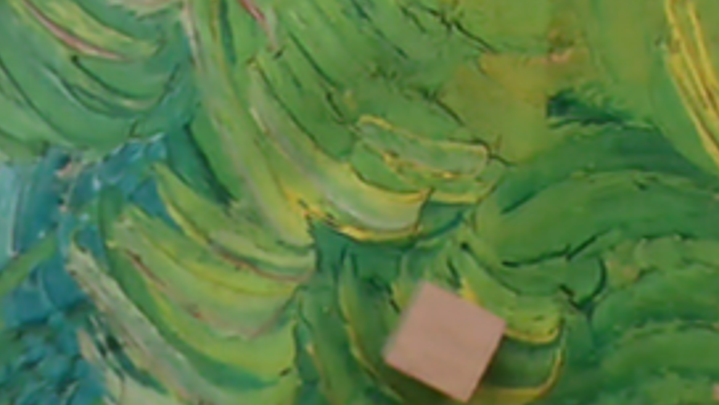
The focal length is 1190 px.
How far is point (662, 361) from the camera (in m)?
0.280
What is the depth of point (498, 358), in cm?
27.7
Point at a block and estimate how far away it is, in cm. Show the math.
Pixel: (448, 337)
Edges: (402, 320), (487, 363)
Size in the image = √((487 - 402)² + (363 - 320)²) = 95 px
Real size ≈ 2.0 cm
Distance = focal length × real size / size in the image = 1190 × 2.0 / 95 = 25.1 cm
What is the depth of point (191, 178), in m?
0.273
